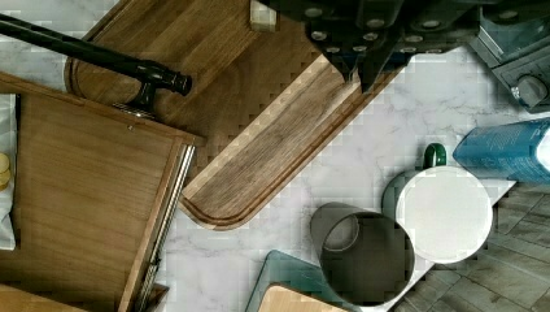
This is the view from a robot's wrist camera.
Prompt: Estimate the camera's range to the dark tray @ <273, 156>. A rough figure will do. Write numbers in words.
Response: fifty-three centimetres

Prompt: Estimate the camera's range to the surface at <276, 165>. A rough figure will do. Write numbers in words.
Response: fifty-three centimetres

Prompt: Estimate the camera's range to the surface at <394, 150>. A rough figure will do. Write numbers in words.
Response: fifty-five centimetres

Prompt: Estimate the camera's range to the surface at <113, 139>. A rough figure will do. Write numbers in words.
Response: fifty centimetres

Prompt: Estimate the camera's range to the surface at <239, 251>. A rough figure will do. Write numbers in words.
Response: fifty-four centimetres

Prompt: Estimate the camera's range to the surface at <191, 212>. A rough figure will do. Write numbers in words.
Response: fifty-two centimetres

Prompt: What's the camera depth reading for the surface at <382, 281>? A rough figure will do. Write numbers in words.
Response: forty-two centimetres

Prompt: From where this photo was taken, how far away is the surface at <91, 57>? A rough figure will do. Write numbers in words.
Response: forty-five centimetres

